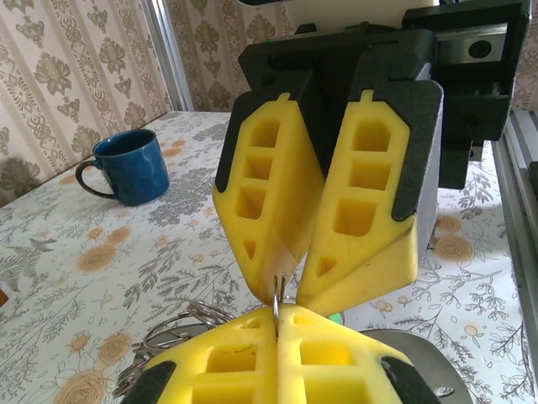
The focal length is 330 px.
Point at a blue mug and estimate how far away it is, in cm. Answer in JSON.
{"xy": [129, 160], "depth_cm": 43.2}
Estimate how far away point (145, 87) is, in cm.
78.2
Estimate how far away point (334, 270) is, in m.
0.086
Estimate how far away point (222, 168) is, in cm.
11.3
